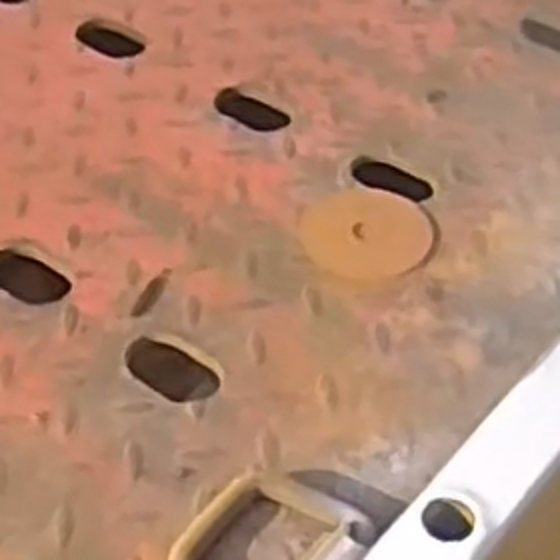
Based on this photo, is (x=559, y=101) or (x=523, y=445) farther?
(x=559, y=101)

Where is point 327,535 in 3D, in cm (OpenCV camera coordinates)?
(2.1, 11.7, 57.7)

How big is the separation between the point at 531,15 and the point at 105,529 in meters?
0.508

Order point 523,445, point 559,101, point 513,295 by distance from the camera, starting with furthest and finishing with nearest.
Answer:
1. point 559,101
2. point 513,295
3. point 523,445

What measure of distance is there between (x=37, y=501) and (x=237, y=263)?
7.28 inches

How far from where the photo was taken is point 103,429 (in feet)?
2.053

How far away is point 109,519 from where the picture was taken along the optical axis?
1.930 ft

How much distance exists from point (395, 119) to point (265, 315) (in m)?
0.192

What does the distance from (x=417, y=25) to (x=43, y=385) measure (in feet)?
1.291

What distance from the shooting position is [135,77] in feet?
2.746

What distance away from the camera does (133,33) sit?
87.6 cm

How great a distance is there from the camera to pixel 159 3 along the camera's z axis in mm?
902

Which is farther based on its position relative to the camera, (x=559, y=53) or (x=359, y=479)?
(x=559, y=53)

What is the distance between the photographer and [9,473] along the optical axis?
0.606m

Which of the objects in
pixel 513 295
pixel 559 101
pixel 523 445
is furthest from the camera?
pixel 559 101

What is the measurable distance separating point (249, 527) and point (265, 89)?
13.53 inches

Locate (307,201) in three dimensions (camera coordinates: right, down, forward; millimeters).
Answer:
(16, -47, 751)

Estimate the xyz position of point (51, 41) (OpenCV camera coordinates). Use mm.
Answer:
(-159, -166, 867)

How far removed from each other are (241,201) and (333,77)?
140mm

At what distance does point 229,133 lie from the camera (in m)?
0.797

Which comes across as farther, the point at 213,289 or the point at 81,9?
the point at 81,9

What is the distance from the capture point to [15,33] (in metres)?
0.877

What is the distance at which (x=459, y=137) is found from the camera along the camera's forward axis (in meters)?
0.793
